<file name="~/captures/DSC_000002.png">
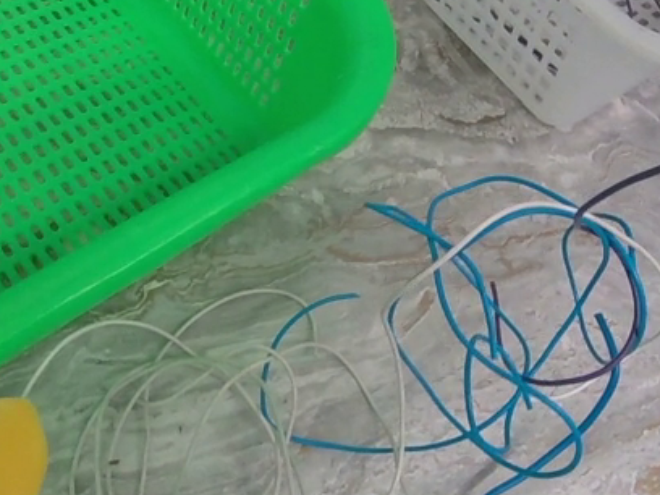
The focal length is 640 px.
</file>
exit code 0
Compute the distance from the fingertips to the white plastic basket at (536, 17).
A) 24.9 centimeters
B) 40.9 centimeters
A
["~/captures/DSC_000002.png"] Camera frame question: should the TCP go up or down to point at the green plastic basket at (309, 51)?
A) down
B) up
B
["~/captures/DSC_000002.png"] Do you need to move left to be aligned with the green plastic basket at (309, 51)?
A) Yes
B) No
A
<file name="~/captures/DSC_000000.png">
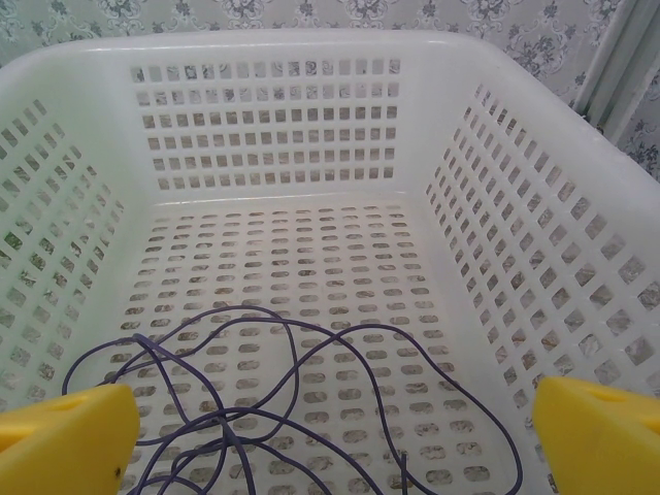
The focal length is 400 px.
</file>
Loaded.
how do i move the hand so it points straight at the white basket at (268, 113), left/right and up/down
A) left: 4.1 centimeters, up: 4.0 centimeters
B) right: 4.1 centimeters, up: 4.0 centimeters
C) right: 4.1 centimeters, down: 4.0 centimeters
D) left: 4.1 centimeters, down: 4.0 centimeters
A
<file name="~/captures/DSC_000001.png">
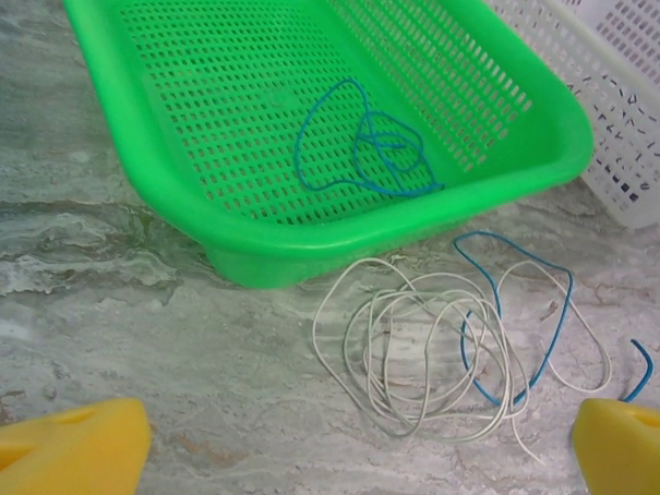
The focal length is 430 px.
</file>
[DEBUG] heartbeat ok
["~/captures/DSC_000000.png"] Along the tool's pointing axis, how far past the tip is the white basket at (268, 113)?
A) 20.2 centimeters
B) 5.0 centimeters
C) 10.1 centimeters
A
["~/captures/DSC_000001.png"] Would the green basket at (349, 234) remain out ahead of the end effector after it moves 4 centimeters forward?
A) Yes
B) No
A
